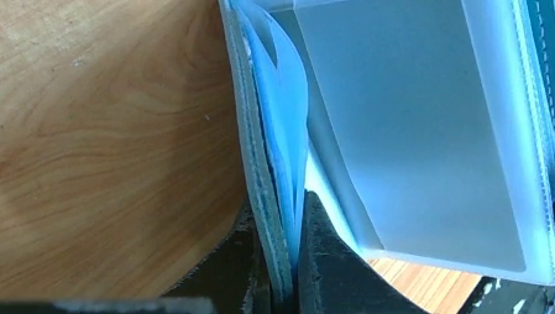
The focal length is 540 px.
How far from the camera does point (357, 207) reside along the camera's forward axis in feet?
0.503

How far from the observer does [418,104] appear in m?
0.124

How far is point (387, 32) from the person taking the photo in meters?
0.115

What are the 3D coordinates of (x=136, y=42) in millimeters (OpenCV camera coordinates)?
(-33, -27, 124)

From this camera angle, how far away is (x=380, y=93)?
12.6cm

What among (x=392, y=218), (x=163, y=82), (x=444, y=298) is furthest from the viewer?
(x=444, y=298)

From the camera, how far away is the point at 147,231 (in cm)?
13.4

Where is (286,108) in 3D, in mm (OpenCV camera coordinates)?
(2, -10, 112)

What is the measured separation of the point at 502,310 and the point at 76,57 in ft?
0.811

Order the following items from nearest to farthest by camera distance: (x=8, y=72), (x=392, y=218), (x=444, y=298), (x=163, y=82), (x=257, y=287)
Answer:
(x=257, y=287), (x=8, y=72), (x=163, y=82), (x=392, y=218), (x=444, y=298)

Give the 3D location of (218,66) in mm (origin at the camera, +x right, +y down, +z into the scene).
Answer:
(-15, -24, 139)

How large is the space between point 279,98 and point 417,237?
2.62 inches

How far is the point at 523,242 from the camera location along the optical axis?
137 millimetres

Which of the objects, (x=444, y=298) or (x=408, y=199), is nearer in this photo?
(x=408, y=199)

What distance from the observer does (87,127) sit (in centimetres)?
12.0

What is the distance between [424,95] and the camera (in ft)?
0.398

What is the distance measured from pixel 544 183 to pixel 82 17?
0.367ft

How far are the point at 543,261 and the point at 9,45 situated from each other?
136mm

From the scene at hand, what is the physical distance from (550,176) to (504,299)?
6.81 inches

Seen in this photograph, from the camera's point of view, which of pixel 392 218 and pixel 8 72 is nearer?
pixel 8 72

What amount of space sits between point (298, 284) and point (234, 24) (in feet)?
0.190

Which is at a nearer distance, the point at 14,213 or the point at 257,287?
the point at 257,287

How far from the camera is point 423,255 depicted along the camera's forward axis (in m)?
0.155
